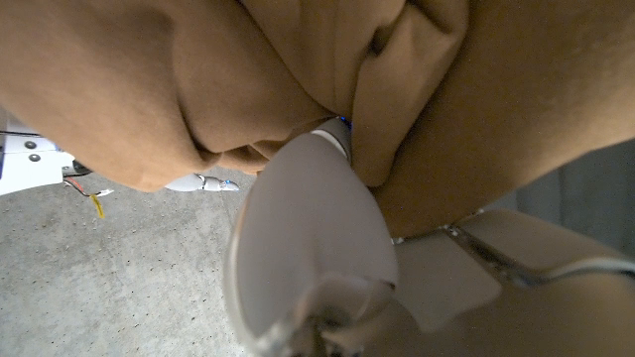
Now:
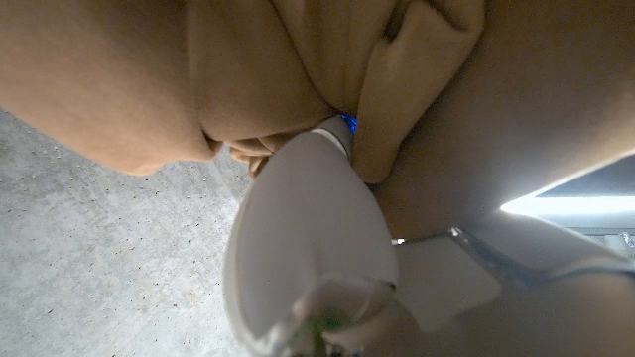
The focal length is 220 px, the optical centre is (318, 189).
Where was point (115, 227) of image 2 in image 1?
[125, 301]
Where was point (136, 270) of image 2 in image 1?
[133, 351]
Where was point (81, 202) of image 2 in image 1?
[102, 274]
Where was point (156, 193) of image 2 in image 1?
[172, 266]
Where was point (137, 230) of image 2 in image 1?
[145, 305]
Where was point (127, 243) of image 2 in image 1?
[132, 319]
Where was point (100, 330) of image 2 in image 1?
out of view
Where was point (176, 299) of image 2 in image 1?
out of view
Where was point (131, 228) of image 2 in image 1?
[140, 303]
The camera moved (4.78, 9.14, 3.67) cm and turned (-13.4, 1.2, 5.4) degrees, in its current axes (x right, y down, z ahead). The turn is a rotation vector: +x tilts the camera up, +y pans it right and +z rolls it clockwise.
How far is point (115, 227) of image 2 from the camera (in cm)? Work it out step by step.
Match in image 1: (125, 301)
Lens distortion: small, but non-square pixels can throw off triangulation
Depth ≈ 63.2 cm
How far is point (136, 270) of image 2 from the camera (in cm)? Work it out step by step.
Match in image 1: (133, 351)
Lens distortion: small, but non-square pixels can throw off triangulation
Depth ≈ 66.2 cm
